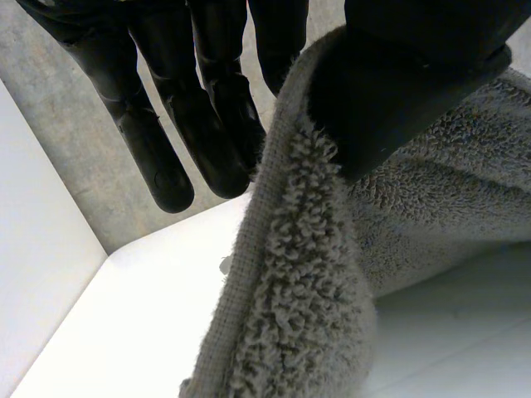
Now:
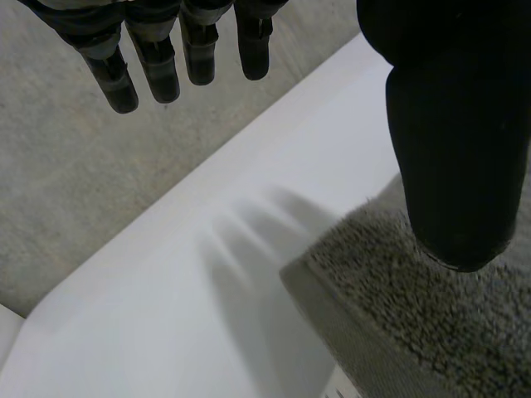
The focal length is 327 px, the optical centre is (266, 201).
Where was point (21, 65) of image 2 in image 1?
[152, 101]
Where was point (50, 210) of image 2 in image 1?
[134, 204]
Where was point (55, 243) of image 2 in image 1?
[128, 229]
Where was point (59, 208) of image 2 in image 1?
[140, 205]
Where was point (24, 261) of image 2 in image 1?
[104, 236]
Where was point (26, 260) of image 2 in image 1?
[105, 236]
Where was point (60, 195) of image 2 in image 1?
[144, 195]
